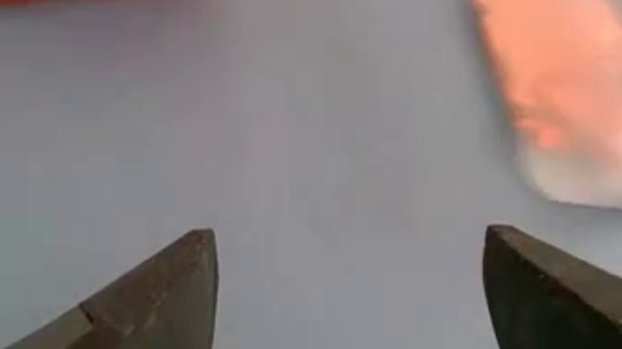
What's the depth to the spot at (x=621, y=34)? 24.7 centimetres.
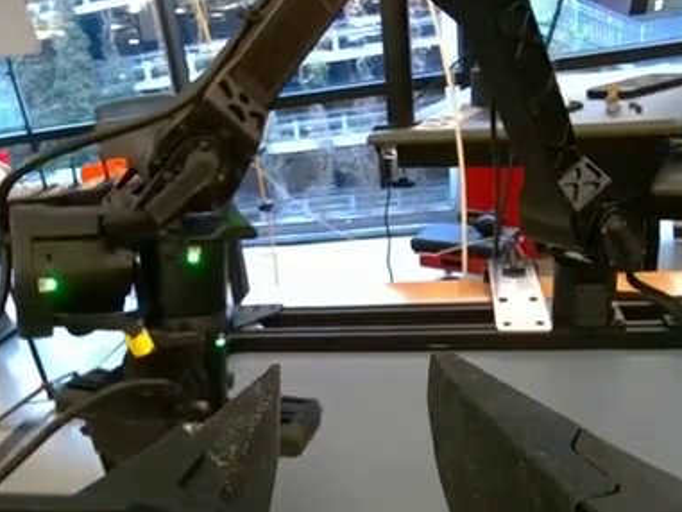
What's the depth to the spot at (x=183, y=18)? 319.7 centimetres.
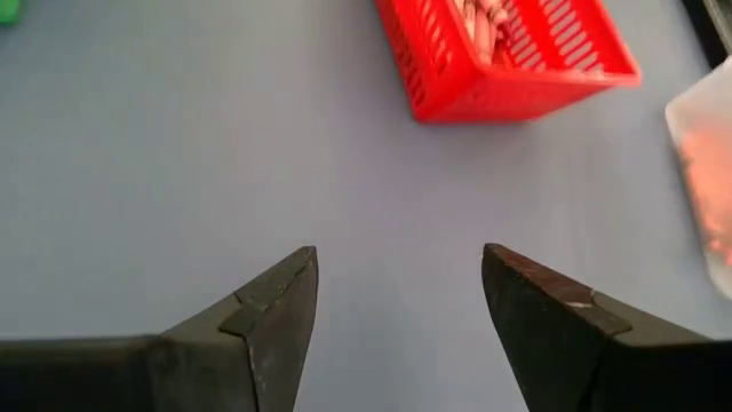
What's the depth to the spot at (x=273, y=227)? 14.3 centimetres.
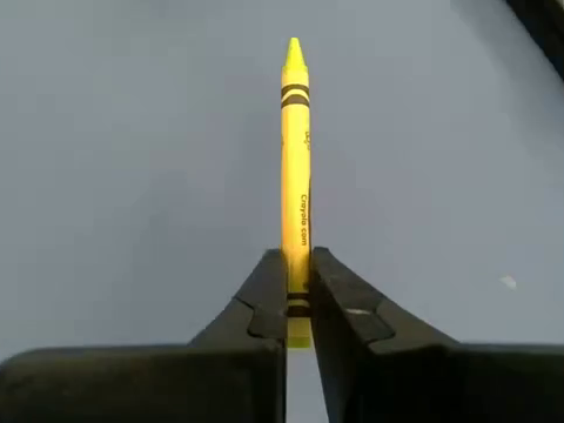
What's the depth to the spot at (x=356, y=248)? 15.8 centimetres.
